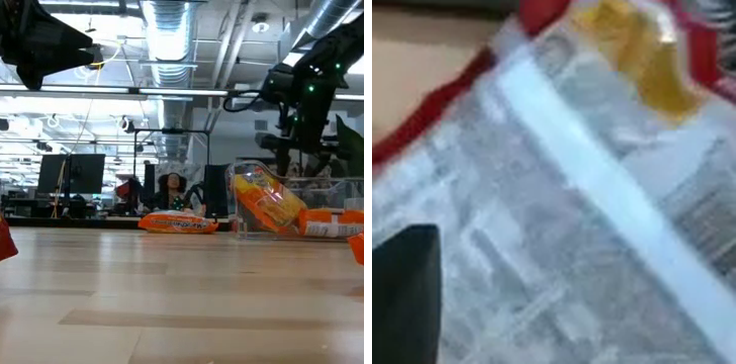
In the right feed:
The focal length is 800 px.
<question>From where the camera stands, is the spot at pixel (385, 99) or the spot at pixel (710, 303) closer?</question>
<answer>Should be the spot at pixel (710, 303).</answer>
<question>Find the depth of the spot at pixel (419, 215). [millimetres]</question>
<answer>It's about 166 mm away.</answer>
<question>How far is it from the red-edged packet seen at (591, 291) over to the spot at pixel (542, 357)? [millimetres]</question>
<answer>approx 17 mm</answer>
<question>For the log: distance between the spot at pixel (638, 325) and the spot at pixel (385, 99)? [millimetres]</question>
<answer>About 94 mm.</answer>
<question>Between the spot at pixel (419, 215) and the spot at pixel (710, 303), how far is it? [millimetres]</question>
<answer>Around 61 mm.</answer>
<question>Could you check if the red-edged packet seen at (591, 291) is closer to the camera than 99 mm? Answer yes or no.</question>
<answer>no</answer>
<question>From the camera, how far is the spot at pixel (493, 99)? [millimetres]</question>
<answer>It's about 164 mm away.</answer>
